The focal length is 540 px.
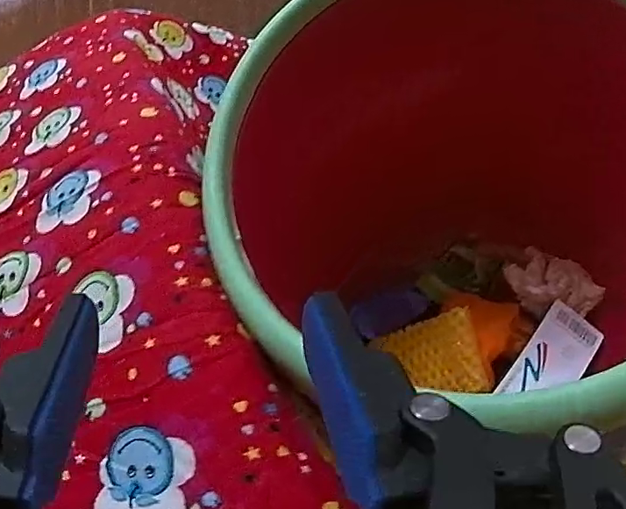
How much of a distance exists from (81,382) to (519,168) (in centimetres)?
32.3

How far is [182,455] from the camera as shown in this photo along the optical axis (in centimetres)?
16.3

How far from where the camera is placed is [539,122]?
1.017ft

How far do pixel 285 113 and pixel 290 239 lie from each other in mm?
67

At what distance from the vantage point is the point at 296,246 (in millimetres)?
299

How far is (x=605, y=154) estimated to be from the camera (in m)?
0.29

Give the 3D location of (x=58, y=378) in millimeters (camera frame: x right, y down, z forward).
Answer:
(-43, 23, 85)

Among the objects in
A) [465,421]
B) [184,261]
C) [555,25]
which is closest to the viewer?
[465,421]

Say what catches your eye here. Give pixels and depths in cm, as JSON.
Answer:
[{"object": "red bucket", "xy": [501, 104], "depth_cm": 31.0}]

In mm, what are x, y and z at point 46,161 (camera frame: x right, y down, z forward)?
(-146, -49, 267)

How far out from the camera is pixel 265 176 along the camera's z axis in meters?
0.25

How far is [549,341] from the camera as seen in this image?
1.143 feet

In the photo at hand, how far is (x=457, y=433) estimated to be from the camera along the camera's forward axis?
79mm

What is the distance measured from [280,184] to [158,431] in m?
0.14

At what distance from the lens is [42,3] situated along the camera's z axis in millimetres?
810

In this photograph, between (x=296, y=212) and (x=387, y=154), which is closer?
(x=296, y=212)

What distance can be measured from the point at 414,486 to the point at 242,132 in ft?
0.63

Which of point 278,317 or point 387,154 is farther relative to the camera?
point 387,154
